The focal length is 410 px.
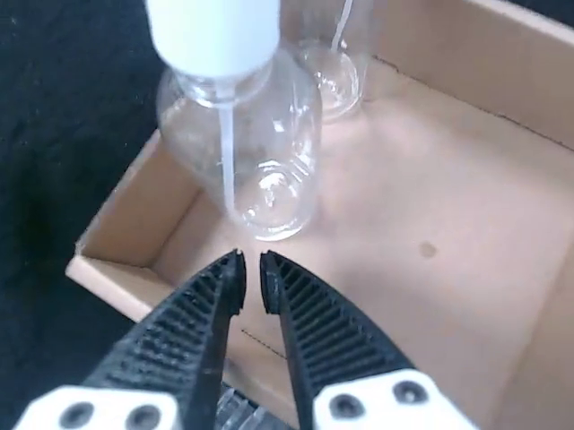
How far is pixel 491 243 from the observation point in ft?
0.55

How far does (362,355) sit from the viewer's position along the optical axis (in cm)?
9.0

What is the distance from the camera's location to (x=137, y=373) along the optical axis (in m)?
0.08

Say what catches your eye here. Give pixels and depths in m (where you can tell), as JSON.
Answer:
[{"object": "box", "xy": [448, 225], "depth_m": 0.172}, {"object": "clear bottle", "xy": [270, 152]}]

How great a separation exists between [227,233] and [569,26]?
0.19 meters

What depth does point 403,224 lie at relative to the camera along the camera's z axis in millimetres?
173

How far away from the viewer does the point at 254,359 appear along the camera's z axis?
13.7 centimetres

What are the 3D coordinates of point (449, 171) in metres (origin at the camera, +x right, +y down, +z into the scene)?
(0.073, -0.016, 0.177)

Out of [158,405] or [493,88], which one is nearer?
[158,405]

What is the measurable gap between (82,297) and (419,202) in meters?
0.15

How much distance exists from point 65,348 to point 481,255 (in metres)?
0.18

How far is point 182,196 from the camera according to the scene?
0.17 metres

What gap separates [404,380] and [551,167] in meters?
0.14

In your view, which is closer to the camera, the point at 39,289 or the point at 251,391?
the point at 251,391

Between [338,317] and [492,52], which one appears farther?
[492,52]

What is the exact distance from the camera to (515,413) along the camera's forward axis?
0.15 metres

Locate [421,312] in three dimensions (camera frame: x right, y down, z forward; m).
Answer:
(0.056, 0.041, 0.164)

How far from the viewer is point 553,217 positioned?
0.553 feet
